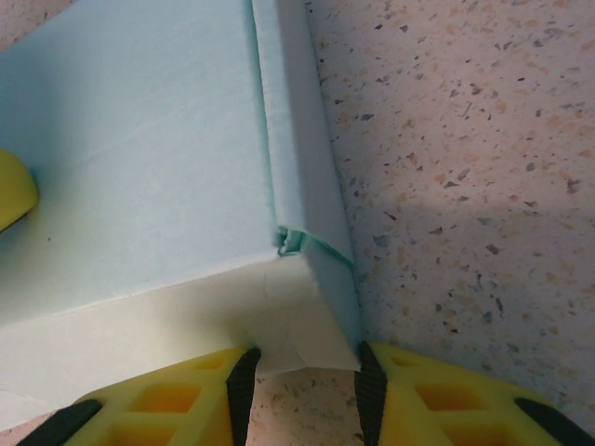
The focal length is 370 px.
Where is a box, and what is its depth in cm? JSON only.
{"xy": [139, 150], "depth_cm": 9.2}
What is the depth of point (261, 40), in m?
0.09
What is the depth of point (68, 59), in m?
0.12
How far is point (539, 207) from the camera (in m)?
0.09
